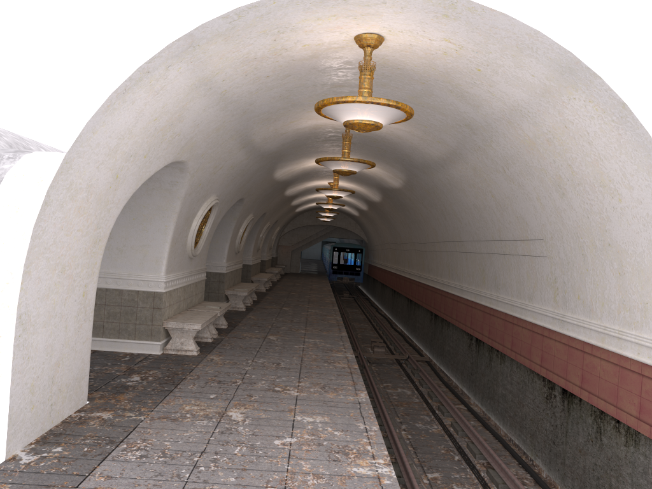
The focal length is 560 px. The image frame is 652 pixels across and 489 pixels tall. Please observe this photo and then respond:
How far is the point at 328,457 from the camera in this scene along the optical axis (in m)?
5.03

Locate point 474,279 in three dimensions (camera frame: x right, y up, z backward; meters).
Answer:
(2.99, -0.71, -11.42)

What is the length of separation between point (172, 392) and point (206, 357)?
6.86 ft

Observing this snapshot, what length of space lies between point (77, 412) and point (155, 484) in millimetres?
1968

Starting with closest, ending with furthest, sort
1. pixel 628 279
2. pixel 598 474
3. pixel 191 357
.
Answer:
pixel 628 279
pixel 598 474
pixel 191 357

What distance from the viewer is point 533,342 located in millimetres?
8238

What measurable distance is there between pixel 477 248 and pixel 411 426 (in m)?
3.58

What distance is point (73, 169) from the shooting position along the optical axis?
474cm

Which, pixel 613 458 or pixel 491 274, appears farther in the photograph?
pixel 491 274

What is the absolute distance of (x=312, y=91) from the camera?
7.59 metres

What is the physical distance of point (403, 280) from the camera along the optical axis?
20421mm

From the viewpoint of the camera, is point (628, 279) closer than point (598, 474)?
Yes

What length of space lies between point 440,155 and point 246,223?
7.73 m

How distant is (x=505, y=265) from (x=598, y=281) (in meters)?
3.13

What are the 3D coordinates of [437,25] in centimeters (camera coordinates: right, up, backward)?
(101, 200, -516)

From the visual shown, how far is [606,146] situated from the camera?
5.23 m

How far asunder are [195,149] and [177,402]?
126 inches

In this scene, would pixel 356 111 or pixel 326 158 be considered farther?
pixel 326 158

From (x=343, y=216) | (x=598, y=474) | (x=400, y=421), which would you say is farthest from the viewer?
(x=343, y=216)

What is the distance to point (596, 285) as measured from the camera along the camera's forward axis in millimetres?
6396

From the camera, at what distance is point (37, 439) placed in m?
4.96

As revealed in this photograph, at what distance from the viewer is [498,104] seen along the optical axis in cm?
631

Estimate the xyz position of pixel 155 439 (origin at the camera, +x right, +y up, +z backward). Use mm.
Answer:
(-1568, -1785, -5180)
